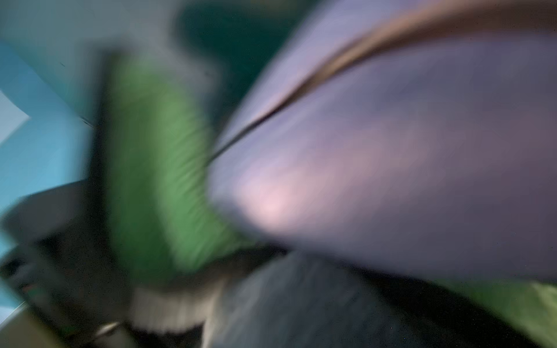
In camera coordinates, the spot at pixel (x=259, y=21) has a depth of 57 millimetres.
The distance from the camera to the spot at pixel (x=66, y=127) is 449 millimetres.
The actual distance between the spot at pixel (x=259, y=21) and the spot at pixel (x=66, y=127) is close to 622 millimetres.
